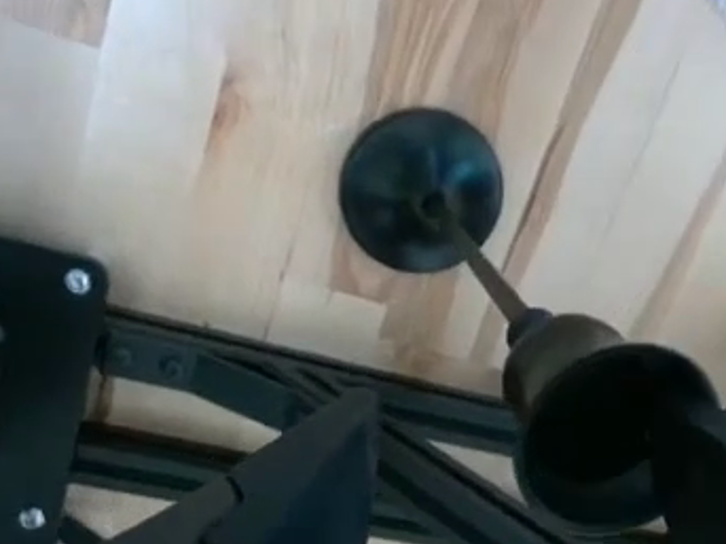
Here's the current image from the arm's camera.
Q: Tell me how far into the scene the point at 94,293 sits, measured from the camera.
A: The range from the camera to the point at 94,293 is 276 millimeters.
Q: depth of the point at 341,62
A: The distance from the camera to the point at 341,62 is 279 millimeters.
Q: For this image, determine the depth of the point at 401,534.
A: The point at 401,534 lies at roughly 323 millimeters from the camera.
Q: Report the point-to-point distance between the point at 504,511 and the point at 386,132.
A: The vector from the point at 504,511 to the point at 386,132 has a length of 154 millimeters.
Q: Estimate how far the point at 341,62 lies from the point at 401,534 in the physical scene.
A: A straight line from the point at 401,534 to the point at 341,62 would be 215 millimeters long.
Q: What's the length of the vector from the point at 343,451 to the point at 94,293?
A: The Euclidean distance from the point at 343,451 to the point at 94,293 measures 216 millimeters.
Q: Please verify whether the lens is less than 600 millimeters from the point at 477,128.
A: yes
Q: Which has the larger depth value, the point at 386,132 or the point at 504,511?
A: Of the point at 386,132 and the point at 504,511, the one farther from the camera is the point at 386,132.
